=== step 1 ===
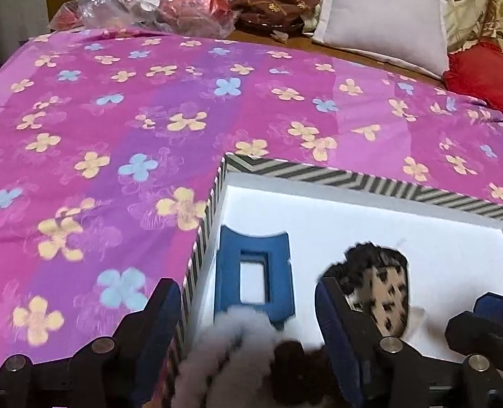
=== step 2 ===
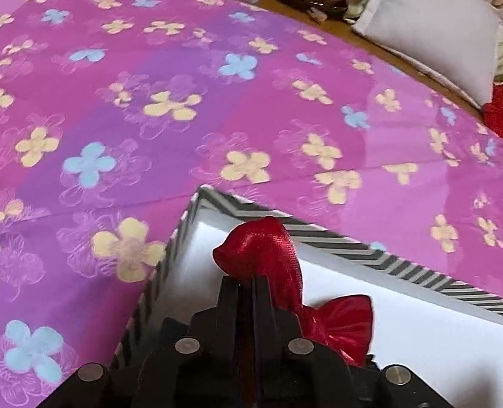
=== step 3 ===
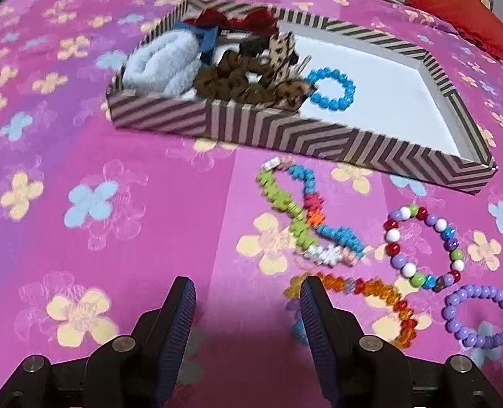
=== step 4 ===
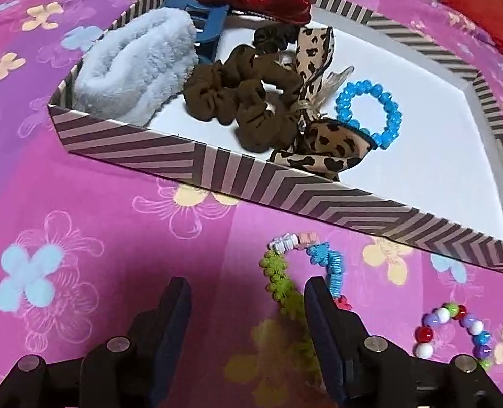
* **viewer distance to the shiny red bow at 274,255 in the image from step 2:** 12 centimeters
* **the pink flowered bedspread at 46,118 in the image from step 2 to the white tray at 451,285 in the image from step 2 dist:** 33 centimeters
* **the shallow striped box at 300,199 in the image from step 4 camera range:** 15 centimeters
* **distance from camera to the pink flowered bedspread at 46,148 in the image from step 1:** 29 centimeters
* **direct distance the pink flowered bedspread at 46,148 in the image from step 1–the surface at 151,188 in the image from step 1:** 15 centimeters
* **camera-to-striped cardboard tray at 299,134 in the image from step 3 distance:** 21 centimeters
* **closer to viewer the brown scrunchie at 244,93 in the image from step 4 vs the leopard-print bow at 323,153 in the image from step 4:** The leopard-print bow
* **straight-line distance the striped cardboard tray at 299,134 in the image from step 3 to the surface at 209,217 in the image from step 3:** 8 centimeters
